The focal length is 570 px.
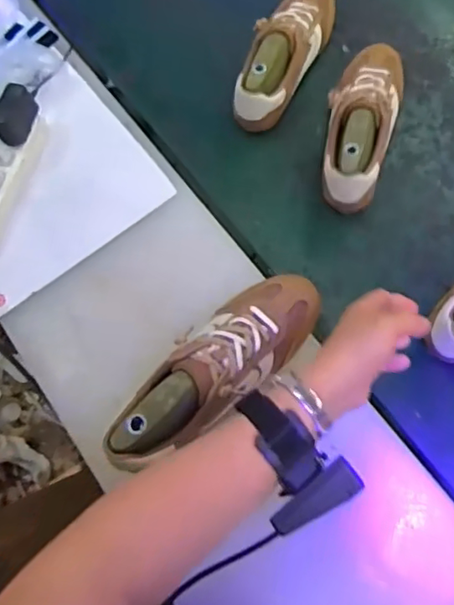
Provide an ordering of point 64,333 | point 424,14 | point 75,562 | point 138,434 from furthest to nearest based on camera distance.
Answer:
point 424,14 > point 64,333 > point 138,434 > point 75,562

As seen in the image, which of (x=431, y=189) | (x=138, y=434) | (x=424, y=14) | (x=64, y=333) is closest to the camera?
(x=138, y=434)

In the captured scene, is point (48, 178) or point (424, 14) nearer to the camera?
point (48, 178)

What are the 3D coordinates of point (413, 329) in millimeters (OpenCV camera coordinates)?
(153, 21, 463)

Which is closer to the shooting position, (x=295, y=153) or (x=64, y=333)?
(x=64, y=333)

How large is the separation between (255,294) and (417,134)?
12.74 inches

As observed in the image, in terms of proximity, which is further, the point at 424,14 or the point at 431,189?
the point at 424,14

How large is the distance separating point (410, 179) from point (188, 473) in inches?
17.68

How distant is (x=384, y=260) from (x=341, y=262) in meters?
0.048

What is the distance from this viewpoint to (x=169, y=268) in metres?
0.639

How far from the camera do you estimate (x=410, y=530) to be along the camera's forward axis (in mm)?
539

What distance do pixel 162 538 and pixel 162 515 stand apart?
0.050 ft

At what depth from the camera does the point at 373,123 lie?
2.007 ft

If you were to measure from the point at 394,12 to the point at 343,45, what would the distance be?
100 millimetres

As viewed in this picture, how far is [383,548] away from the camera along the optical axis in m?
0.540

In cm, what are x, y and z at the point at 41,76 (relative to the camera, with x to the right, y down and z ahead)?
(-21.6, -26.6, 67.0)

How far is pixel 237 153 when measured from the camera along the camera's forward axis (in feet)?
2.353

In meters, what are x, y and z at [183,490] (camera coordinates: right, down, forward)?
(-0.027, 0.124, 0.412)

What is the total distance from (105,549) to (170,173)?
408 mm

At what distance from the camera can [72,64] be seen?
701 millimetres

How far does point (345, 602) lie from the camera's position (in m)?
0.534

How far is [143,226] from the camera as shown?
0.637m

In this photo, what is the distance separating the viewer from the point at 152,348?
630mm
